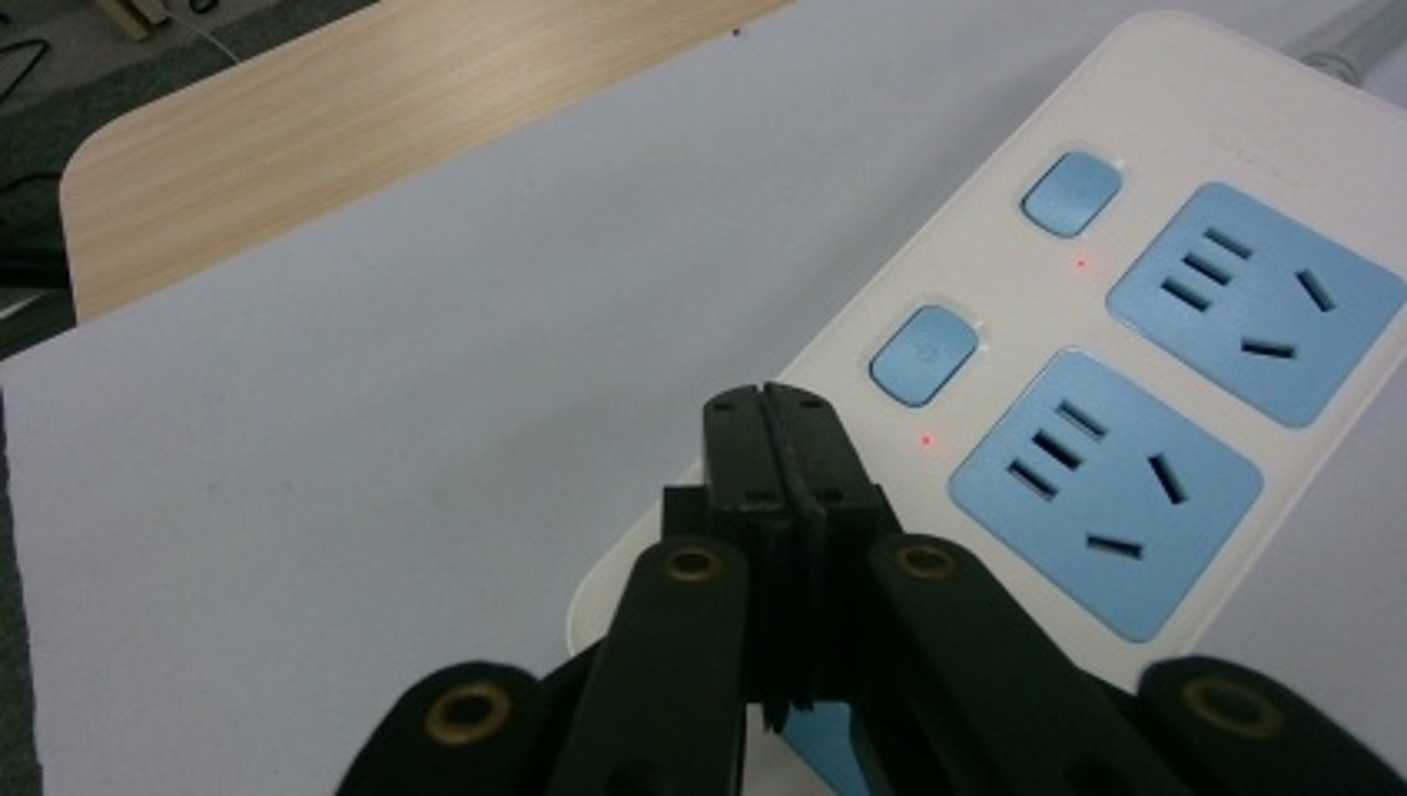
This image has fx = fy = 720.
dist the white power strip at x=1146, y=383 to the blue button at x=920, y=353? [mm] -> Roughly 35 millimeters
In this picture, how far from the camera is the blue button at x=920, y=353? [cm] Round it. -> Roughly 12 centimeters
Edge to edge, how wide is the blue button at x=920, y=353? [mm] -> Roughly 11 millimeters
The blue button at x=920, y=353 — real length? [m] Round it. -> Roughly 0.02 meters
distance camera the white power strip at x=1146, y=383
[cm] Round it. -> Roughly 11 centimeters
